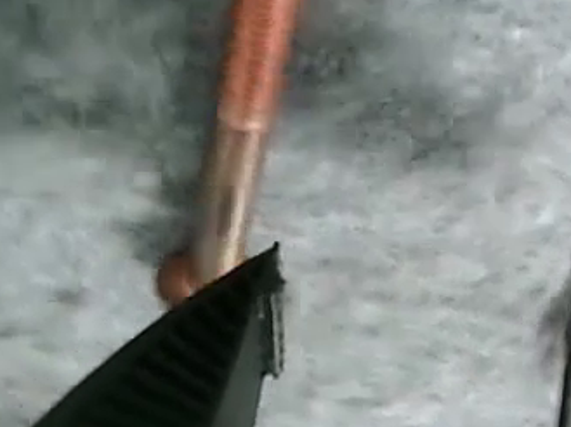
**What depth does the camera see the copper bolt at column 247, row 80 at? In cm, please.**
12.1 cm from the camera.

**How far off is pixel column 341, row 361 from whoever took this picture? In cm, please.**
17.8 cm.

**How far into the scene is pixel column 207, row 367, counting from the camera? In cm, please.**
About 10.6 cm.

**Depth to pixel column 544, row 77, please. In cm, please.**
That's 12.6 cm.

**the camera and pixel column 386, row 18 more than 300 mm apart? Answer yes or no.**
No.

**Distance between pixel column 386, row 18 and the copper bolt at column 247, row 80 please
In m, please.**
Best guess: 0.024 m.

